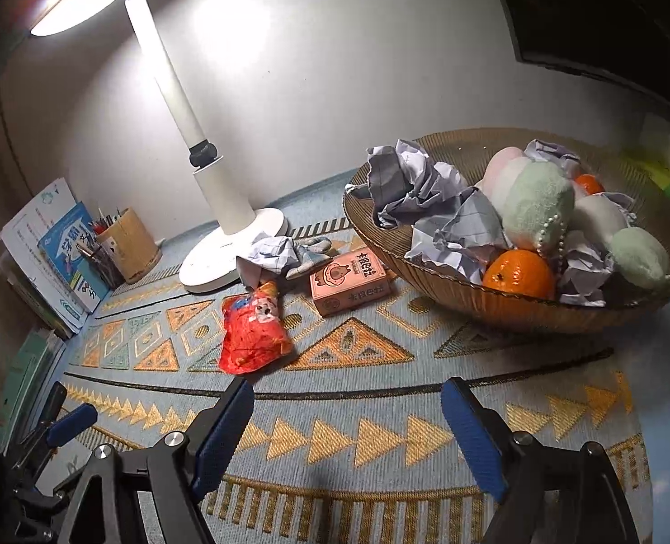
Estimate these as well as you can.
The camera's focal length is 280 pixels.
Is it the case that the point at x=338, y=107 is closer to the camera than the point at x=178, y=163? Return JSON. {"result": true}
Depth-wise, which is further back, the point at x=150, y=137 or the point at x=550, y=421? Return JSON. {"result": "point at x=150, y=137"}
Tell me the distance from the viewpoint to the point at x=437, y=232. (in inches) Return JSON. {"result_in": 5.3}
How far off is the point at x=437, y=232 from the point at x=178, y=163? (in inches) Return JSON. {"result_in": 16.6}
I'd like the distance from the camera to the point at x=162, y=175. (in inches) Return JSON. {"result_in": 15.5}
